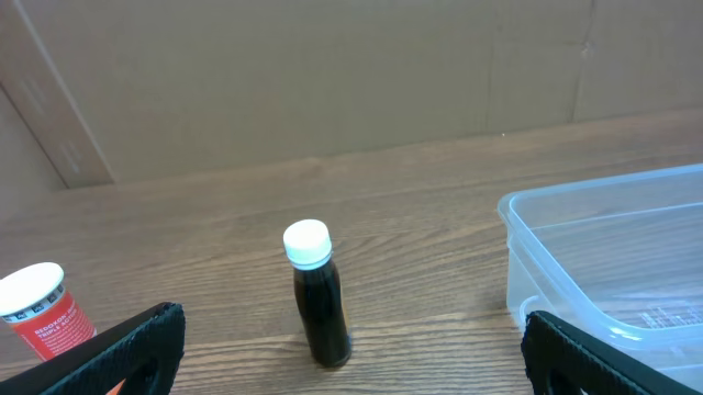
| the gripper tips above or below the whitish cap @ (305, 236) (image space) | below |
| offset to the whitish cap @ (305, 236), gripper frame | 3.0 centimeters to the left / 5.2 centimeters down / 12.6 centimeters forward |
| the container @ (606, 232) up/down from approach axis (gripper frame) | 7.8 centimeters down |
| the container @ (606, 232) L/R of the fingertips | right |
